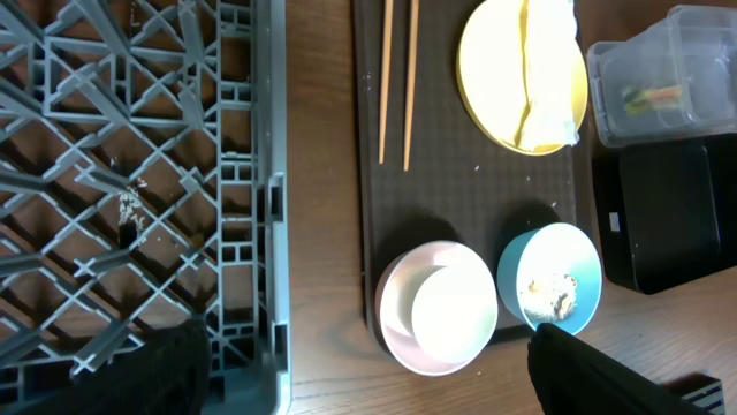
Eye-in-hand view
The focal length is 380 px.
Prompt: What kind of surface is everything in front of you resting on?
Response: A brown wooden tabletop

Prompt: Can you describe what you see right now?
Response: I see a grey-blue plastic crate beside a dark tray holding chopsticks, bowls and a yellow plate with a white cloth-like item on it, with a clear container and a black bin to the right.

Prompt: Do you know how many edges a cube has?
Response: A cube has 12 edges.

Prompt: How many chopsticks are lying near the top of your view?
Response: Two chopsticks

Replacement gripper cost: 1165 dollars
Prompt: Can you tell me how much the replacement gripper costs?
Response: The replacement gripper costs 1165 dollars.

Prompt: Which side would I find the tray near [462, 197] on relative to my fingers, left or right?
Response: Right, as far as I can tell.

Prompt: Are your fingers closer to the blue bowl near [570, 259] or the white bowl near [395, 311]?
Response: The nearer one: the white bowl.

